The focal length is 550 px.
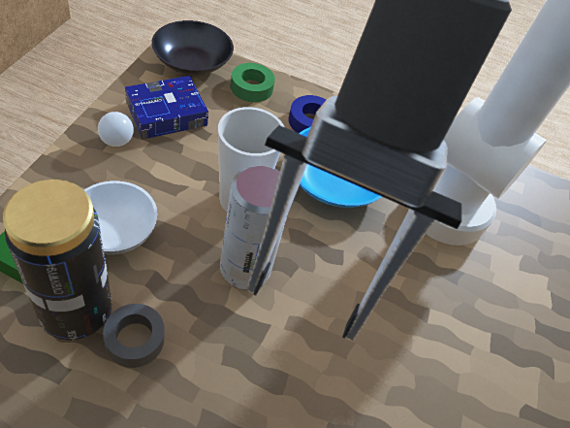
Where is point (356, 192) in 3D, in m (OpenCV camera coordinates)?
(0.084, -0.025, 0.647)

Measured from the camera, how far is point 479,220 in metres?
0.611

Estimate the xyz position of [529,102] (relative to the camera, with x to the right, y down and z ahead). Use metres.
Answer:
(0.216, -0.099, 0.490)

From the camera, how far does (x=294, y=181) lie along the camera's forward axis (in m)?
0.314

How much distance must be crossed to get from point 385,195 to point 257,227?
182 millimetres

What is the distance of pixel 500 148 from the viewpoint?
53.0 cm

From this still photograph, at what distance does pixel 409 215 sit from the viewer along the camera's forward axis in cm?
31.4

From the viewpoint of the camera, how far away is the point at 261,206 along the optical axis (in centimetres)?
44.5

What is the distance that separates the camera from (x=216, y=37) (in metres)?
0.760

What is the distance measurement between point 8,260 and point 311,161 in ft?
1.122

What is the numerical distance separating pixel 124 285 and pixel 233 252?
11.7 cm

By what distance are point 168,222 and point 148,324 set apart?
0.405 ft

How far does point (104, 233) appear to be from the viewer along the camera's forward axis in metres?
0.555

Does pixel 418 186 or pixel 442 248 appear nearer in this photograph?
pixel 418 186

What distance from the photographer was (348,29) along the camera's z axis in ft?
7.502
